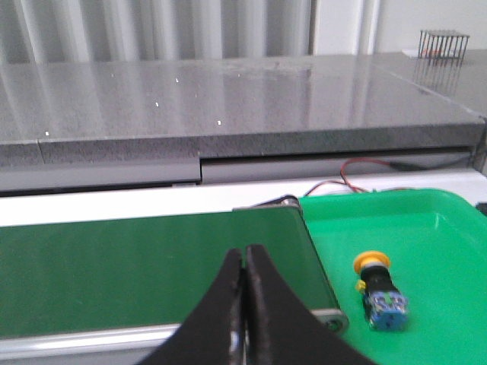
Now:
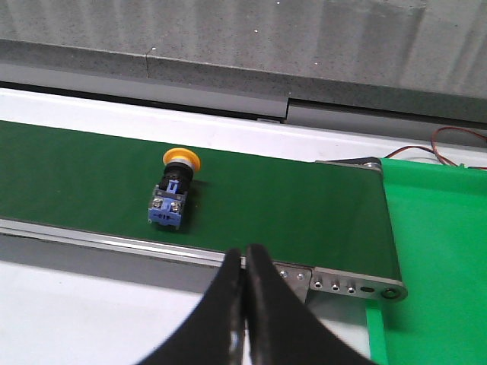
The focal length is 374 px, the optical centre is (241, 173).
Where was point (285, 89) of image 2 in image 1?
[193, 150]
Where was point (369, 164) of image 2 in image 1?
[286, 201]
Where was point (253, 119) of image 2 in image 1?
[167, 186]
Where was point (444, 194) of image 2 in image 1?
[365, 220]
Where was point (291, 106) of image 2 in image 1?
[204, 167]
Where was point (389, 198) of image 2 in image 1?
[315, 235]
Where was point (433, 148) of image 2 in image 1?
[345, 181]
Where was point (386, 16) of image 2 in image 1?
[278, 79]
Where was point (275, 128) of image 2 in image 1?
[191, 189]
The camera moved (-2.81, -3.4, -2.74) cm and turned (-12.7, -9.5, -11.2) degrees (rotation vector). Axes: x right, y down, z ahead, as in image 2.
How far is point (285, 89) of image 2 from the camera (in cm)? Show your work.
Match in image 1: (193, 150)
Lens distortion: small
Without the rotation = (193, 150) rotated by (12.7, 9.5, 11.2) degrees = (268, 62)
Disparity in y = 62 − 89 = -27 px
Pixels from centre = 62 − 173 = -111 px
Depth = (focal length × move down − pixels from centre × move ahead) / disparity = (374 × (-3.4) − (-111) × (-2.74)) / (-27) = (-1271.6 − 304.14) / (-27) = -1575.74 / (-27) = 58.4 cm
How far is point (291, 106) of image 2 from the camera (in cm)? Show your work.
Match in image 1: (204, 167)
Lens distortion: small
Without the rotation = (204, 167) rotated by (12.7, 9.5, 11.2) degrees = (276, 82)
Disparity in y = 82 − 106 = -24 px
Pixels from centre = 82 − 173 = -91 px
Depth = (focal length × move down − pixels from centre × move ahead) / disparity = (374 × (-3.4) − (-91) × (-2.74)) / (-24) = (-1271.6 − 249.34) / (-24) = -1520.94 / (-24) = 63.4 cm
